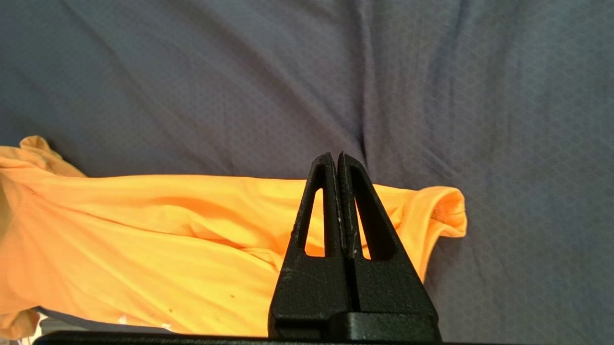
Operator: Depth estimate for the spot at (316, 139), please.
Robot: 292 mm
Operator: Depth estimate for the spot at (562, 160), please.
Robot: 237 mm
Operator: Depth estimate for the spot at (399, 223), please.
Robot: 250 mm
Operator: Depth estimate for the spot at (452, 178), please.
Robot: 253 mm
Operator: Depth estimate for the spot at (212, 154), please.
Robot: 320 mm
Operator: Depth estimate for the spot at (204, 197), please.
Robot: 296 mm
